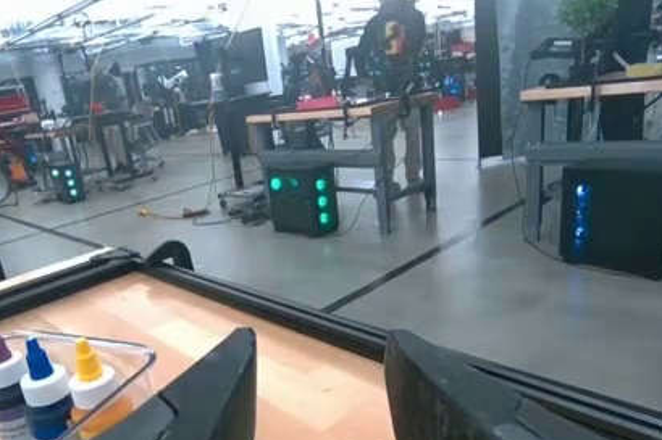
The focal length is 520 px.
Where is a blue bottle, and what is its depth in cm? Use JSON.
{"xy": [46, 382], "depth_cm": 31.2}
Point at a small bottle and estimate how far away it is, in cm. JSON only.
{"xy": [96, 382], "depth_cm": 30.2}
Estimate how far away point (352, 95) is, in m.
3.437
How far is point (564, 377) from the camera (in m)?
1.747
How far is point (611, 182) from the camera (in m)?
2.255
